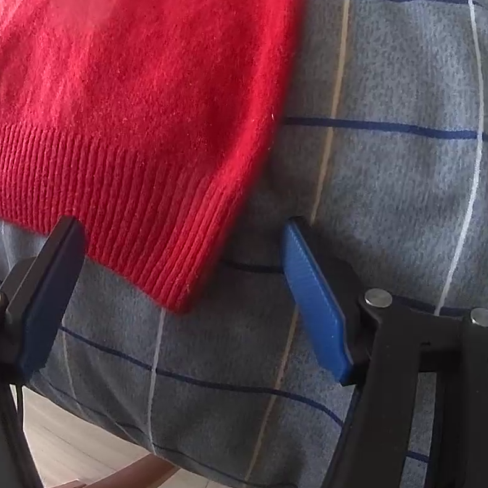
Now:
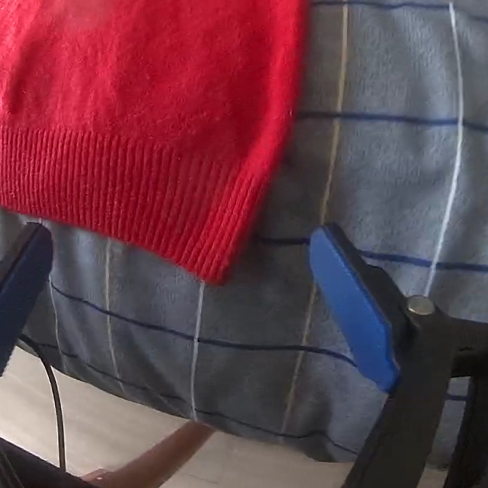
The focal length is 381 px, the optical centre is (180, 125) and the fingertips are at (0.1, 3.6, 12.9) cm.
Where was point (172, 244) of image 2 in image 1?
[132, 260]
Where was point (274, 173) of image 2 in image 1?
[251, 188]
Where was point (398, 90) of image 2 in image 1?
[405, 95]
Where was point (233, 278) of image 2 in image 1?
[197, 306]
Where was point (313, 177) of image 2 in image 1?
[298, 196]
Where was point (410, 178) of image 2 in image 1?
[415, 202]
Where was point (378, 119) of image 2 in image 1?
[380, 129]
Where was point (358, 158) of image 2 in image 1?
[353, 175]
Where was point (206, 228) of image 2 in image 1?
[169, 246]
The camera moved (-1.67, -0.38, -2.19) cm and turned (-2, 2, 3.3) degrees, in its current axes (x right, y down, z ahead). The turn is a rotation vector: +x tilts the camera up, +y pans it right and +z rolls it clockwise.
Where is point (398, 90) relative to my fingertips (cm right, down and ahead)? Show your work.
Match in image 1: (405, 95)
Lens distortion: significant, but it mostly cancels in the depth
Without the rotation = (405, 95) rotated by (2, -2, -3.3) degrees = (386, 70)
Disparity in y = 70 - 90 = -20 px
Pixels from centre = 70 - 125 = -55 px
Depth = (focal length * move down - pixels from centre * move ahead) / disparity = (381 * (-0.38) - (-55) * (-2.19)) / (-20) = (-144.78 - 120.45) / (-20) = -265.23 / (-20) = 13.3 cm
Right of the camera: about 8.7 cm
Down from the camera: about -1.4 cm
From the fingertips = (right, down, depth) - fingertips = (8.7, -1.4, 13.3) - (0.1, 3.6, 12.9) = (8.6, -5.0, 0.4) cm
Between the fingers? no
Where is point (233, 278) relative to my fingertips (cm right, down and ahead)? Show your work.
Match in image 1: (197, 306)
Lens distortion: significant, but it mostly cancels in the depth
Without the rotation = (197, 306) rotated by (2, -2, -3.3) degrees = (193, 289)
Disparity in x = 193 - 233 = -40 px
Pixels from centre = 193 - 180 = 13 px
Depth = (focal length * move right - pixels from centre * move ahead) / disparity = (381 * (-1.67) - 13 * (-2.19)) / (-40) = (-636.27 - (-28.47)) / (-40) = -607.8 / (-40) = 15.2 cm
Right of the camera: about 2.3 cm
Down from the camera: about 6.5 cm
From the fingertips = (right, down, depth) - fingertips = (2.3, 6.5, 15.2) - (0.1, 3.6, 12.9) = (2.2, 2.9, 2.3) cm
Between the fingers? no
